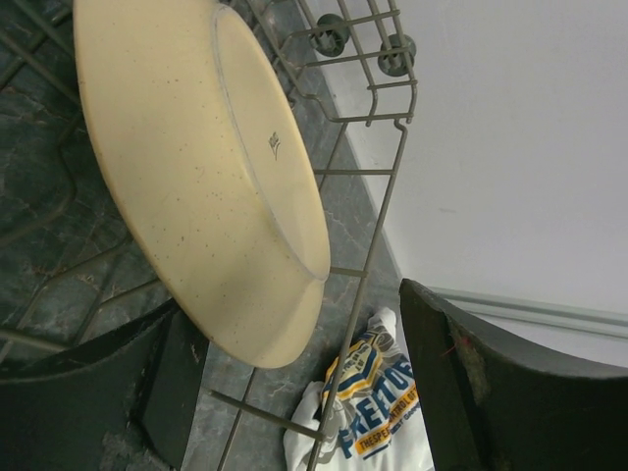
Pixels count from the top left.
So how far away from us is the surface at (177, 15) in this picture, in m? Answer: 0.111 meters
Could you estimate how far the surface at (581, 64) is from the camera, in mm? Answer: 307 millimeters
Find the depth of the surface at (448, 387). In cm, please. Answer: 9.9 centimeters
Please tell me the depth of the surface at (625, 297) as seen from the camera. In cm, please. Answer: 50.7 centimeters
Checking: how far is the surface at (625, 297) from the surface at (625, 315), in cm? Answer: 4.5 centimeters
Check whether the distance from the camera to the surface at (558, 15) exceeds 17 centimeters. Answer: yes
